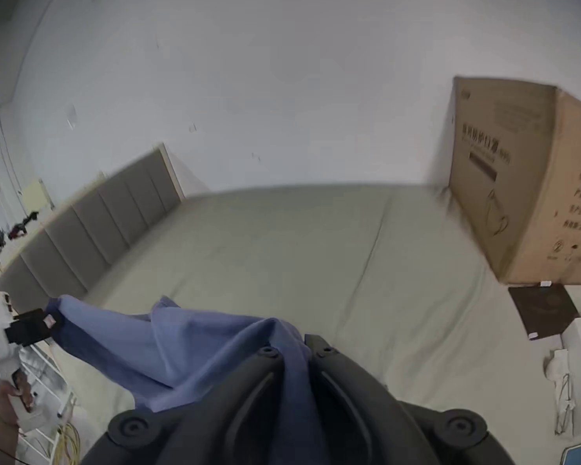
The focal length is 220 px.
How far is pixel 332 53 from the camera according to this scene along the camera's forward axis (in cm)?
69.8

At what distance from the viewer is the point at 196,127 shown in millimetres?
1045

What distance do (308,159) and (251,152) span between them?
29.2cm

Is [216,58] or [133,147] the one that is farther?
[133,147]

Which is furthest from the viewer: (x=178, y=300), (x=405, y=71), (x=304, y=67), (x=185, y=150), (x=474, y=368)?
(x=185, y=150)

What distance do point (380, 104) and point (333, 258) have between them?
673 millimetres

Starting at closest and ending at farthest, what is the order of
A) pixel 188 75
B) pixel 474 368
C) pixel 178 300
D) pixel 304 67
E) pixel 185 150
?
pixel 474 368 → pixel 178 300 → pixel 304 67 → pixel 188 75 → pixel 185 150

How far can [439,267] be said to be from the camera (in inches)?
19.64

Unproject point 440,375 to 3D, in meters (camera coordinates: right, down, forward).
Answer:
(0.276, 0.258, 0.290)

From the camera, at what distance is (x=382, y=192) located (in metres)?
0.88

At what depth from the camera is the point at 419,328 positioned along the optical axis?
15.00 inches

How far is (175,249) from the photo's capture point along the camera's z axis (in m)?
0.81

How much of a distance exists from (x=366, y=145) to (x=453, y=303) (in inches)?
28.88

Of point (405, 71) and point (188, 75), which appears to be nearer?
point (405, 71)

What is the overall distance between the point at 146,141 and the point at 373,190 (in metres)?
1.37

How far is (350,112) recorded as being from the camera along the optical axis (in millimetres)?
832

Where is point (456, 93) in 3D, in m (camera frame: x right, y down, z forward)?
(0.660, -0.577, 0.618)

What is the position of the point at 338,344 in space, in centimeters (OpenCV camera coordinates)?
(9.5, 22.2, 39.7)

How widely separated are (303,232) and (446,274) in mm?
458

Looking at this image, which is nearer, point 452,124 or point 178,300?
point 178,300

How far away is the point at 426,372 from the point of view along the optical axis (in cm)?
30.3

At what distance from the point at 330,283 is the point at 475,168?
2.119 ft

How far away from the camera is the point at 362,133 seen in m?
0.87
